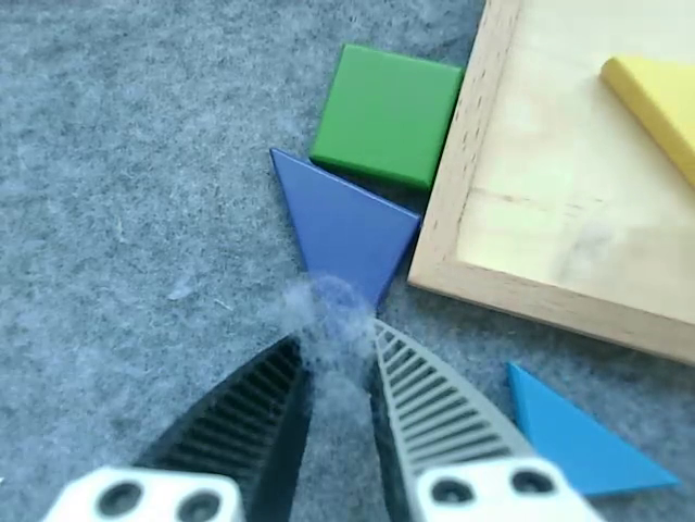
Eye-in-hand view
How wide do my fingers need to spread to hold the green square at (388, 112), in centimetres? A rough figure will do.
3 cm
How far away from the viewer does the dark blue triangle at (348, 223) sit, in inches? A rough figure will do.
5 in
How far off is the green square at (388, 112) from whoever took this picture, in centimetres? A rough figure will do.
13 cm
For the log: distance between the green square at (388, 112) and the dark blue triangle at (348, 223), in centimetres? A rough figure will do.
3 cm
